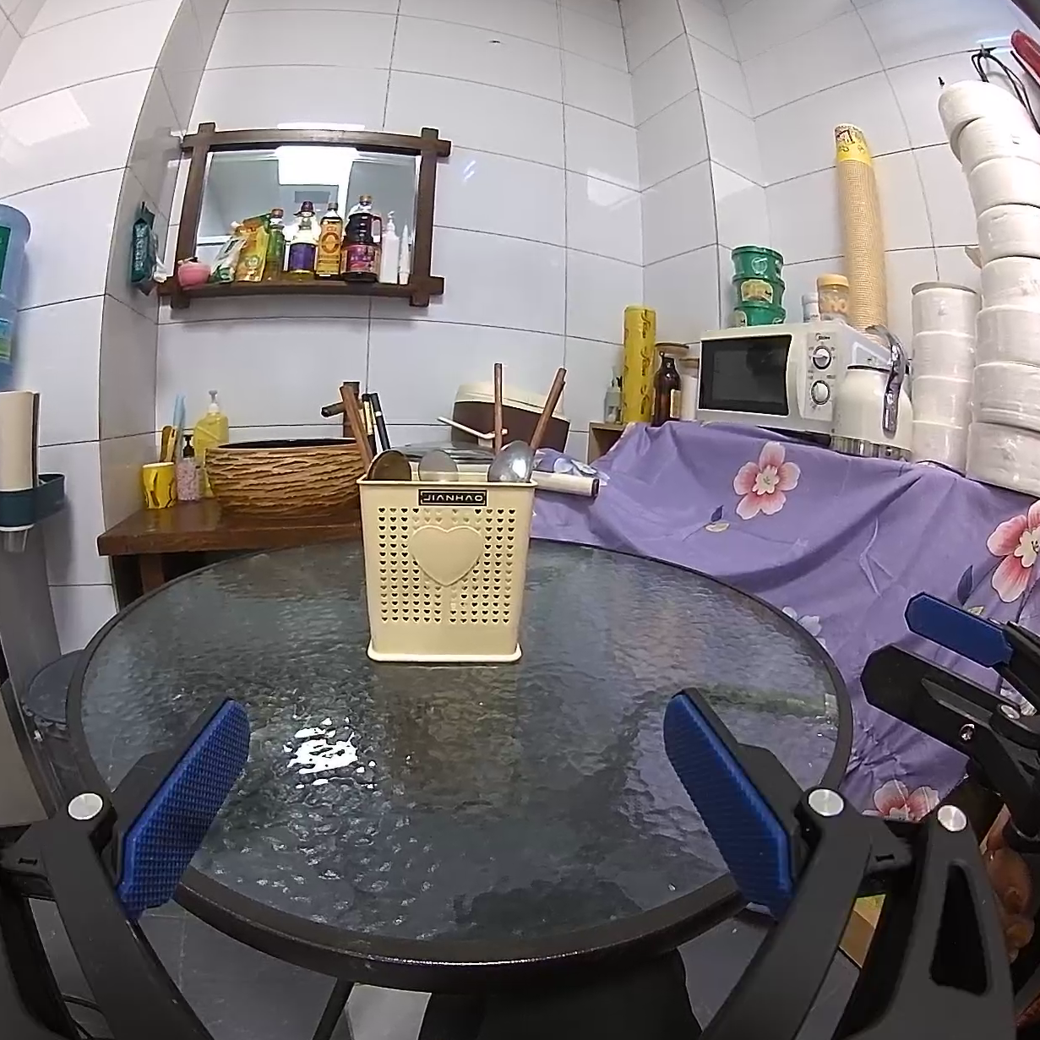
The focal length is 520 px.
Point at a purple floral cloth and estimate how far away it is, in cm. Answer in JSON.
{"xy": [831, 537], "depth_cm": 70.3}
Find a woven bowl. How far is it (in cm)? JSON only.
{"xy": [264, 476], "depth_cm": 94.6}
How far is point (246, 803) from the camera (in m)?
0.256
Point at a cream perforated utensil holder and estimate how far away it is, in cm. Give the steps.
Position in the image: (447, 548)
Edges: (366, 571), (525, 571)
Span in pixels = 525 - 366 = 159 px
Real span ~ 13.2 cm
Depth = focal length * real span / span in pixels = 520 * 13.2 / 159 = 43.2 cm
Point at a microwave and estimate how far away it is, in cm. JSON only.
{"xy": [770, 377], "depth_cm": 97.7}
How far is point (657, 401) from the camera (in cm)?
128.1
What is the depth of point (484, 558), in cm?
42.2
